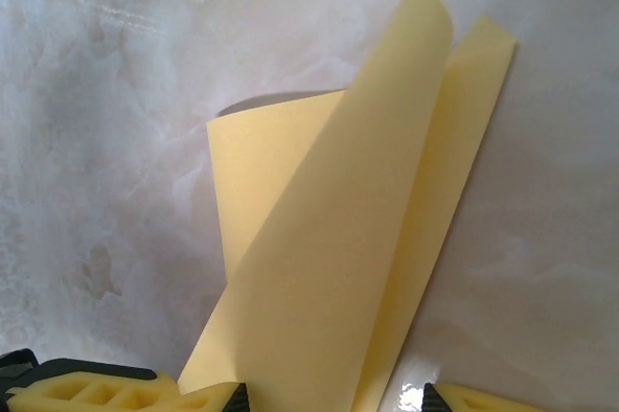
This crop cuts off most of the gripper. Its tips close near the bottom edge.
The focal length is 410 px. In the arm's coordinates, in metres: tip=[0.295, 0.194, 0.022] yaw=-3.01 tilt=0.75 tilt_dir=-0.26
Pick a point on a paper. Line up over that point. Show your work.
Paper: at (335, 244)
Spot straight below the gripper: (348, 395)
Error right in the image ≈ -0.001 m
Error up in the image ≈ 0.036 m
Image right, in the arm's axes = (cos(yaw), sin(yaw)) = (cos(-3.01), sin(-3.01)) = (-0.991, -0.131)
Image up, in the arm's axes = (-sin(yaw), cos(yaw)) = (0.131, -0.991)
Move = error right × image right + error up × image up = -0.001 × (-0.991, -0.131) + 0.036 × (0.131, -0.991) = (0.006, -0.036) m
Target = tip + move = (0.295, 0.194) + (0.006, -0.036) = (0.301, 0.158) m
Distance to move = √(0.006² + (-0.036)²) = 0.036 m
Lined up already (within 0.02 m)? 0.036 ≥ 0.02, so no
